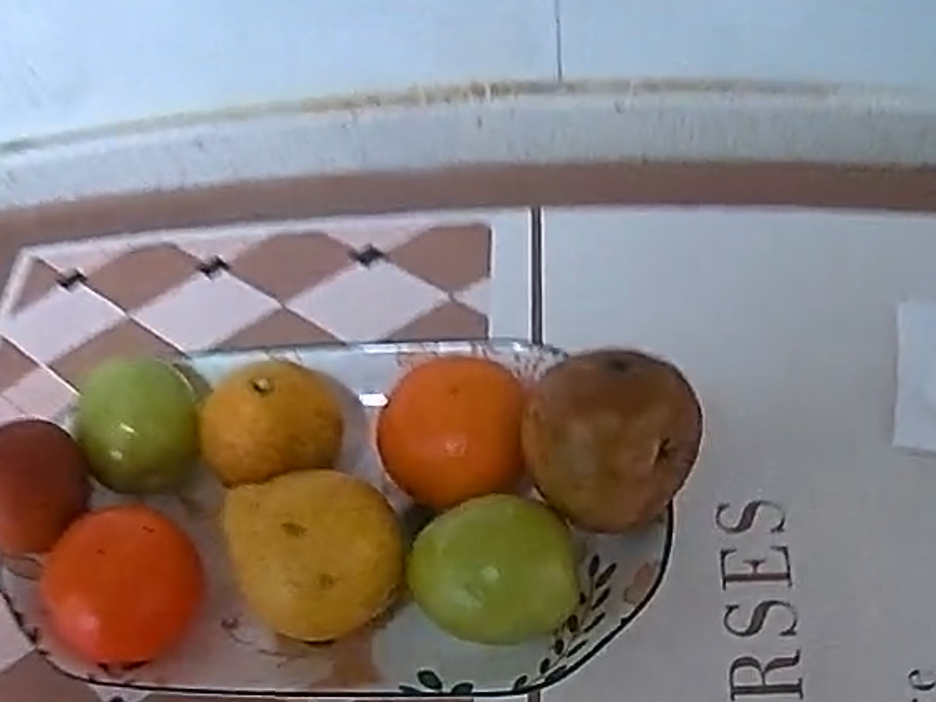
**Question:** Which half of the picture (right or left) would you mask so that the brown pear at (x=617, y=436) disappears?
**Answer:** right

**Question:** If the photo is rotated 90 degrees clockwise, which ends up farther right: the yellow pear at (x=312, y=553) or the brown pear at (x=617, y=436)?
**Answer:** the brown pear

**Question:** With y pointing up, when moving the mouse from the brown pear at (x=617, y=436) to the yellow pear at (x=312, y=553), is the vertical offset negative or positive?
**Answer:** negative

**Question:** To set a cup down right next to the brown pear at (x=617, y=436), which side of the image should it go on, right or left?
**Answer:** right

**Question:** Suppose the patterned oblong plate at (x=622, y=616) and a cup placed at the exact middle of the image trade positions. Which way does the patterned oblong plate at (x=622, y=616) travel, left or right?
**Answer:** left

